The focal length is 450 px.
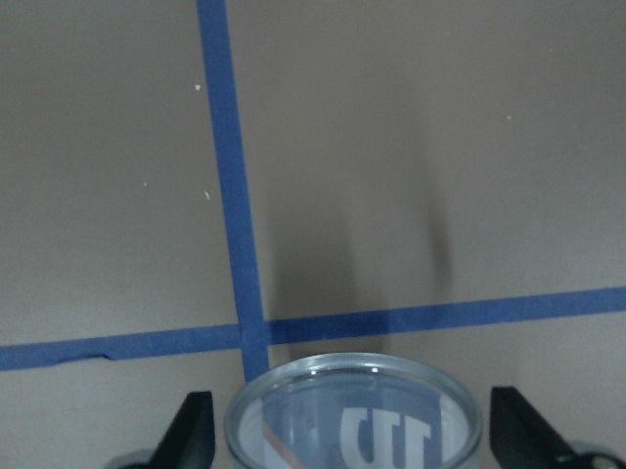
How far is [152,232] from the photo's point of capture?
0.564 feet

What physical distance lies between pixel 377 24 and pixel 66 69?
0.376 feet

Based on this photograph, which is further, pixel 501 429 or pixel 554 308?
pixel 554 308

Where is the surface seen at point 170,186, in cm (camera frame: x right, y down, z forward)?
(-5.4, -1.9, 17.0)

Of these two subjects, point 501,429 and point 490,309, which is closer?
point 501,429

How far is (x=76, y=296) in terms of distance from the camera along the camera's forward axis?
0.174 m

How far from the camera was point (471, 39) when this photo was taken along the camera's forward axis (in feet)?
0.549

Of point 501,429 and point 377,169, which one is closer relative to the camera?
point 501,429

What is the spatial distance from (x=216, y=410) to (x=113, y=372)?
4.3 cm

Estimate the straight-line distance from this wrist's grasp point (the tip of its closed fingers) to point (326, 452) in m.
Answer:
0.030

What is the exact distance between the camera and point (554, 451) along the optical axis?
110 mm

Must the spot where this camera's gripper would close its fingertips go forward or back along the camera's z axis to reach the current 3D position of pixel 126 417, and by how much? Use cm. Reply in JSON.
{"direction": "forward", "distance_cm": 1.9}

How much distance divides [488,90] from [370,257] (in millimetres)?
77

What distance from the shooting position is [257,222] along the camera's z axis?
17.2 cm

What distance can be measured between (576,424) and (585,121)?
0.122 meters

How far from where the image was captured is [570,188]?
0.174m

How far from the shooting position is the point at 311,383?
0.563ft

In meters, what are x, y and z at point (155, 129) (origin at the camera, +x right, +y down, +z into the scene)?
(-0.059, -0.040, 0.168)

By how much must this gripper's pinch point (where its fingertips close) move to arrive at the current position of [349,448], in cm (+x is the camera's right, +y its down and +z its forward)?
(0.1, 2.5, 1.5)

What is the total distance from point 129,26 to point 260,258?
0.097m

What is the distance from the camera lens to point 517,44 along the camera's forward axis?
16.8 cm

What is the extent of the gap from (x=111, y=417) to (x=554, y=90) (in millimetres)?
213

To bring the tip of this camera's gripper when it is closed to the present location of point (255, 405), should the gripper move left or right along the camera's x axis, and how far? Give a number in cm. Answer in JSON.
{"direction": "left", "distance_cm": 3.4}

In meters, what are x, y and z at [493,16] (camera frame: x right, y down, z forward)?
(0.066, -0.081, 0.167)

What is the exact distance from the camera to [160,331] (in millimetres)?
176
